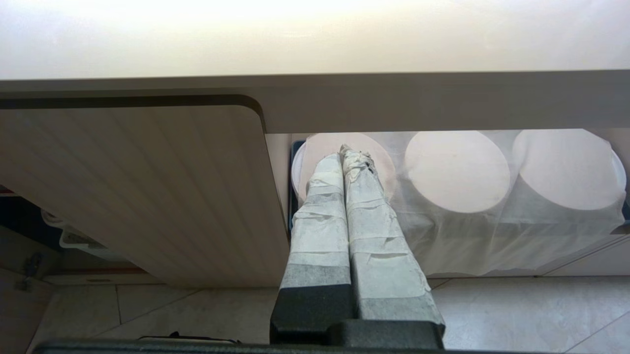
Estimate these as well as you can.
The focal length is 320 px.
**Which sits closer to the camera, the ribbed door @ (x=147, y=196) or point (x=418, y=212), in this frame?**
The ribbed door @ (x=147, y=196), I think.

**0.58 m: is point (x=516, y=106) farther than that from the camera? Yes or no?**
No.

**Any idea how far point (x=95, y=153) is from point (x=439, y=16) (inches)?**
Straight line: 17.7 in.

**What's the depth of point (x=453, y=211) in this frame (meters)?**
It's about 0.683 m away.

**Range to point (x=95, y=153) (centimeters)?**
Roughly 39.9 cm.

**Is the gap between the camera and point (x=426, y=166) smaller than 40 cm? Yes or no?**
No.

